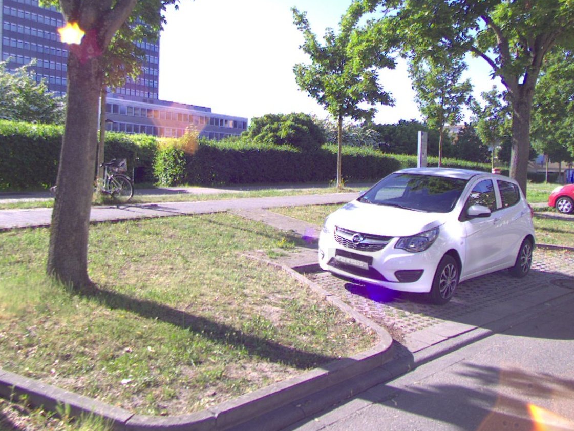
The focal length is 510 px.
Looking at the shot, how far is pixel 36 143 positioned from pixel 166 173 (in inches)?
244

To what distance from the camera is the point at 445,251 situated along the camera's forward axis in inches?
228

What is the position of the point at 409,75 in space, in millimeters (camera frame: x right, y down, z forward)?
(6385, -7060, 26770)

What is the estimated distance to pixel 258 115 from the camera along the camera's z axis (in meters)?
25.8

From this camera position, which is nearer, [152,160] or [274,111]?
[152,160]

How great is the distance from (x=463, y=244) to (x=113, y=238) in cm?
488

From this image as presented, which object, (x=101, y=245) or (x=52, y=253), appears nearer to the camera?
(x=52, y=253)

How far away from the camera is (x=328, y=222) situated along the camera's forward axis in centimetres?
649

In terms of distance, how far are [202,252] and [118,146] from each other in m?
9.36

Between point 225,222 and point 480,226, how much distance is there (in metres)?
4.71

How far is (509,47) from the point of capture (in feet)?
40.1

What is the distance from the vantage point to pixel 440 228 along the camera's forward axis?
5914 mm

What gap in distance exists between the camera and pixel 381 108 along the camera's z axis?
62.6 ft

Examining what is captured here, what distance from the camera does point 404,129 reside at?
2941 inches

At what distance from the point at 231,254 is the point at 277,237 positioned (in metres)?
1.47

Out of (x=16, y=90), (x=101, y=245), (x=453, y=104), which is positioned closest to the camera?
(x=101, y=245)

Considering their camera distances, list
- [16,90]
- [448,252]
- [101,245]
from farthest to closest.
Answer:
[16,90], [101,245], [448,252]

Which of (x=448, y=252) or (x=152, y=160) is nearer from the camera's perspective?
(x=448, y=252)

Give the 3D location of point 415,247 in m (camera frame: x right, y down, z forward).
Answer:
(1.39, 0.32, 5.76)

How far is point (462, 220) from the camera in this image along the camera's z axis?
6.17 meters

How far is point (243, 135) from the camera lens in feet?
82.4

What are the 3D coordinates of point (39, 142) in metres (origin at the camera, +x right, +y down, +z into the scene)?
(-6.77, -1.91, 13.28)

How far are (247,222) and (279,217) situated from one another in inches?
34.8
